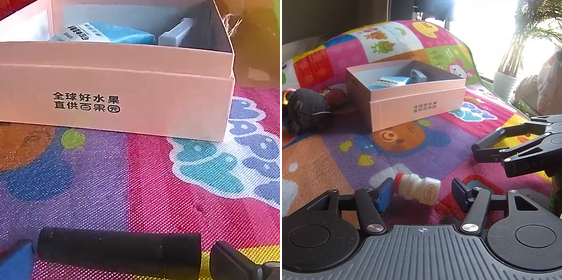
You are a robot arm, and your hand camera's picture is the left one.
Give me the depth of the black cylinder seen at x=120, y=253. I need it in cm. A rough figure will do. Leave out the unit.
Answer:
13
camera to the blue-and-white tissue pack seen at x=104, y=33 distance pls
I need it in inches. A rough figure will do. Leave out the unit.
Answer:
12
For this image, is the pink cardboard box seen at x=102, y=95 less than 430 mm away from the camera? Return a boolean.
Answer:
True
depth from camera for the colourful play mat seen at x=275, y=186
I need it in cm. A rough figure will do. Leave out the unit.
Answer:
21
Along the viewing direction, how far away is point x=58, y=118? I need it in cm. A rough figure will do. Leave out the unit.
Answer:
25
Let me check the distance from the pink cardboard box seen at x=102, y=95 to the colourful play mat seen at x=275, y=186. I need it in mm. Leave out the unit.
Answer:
131
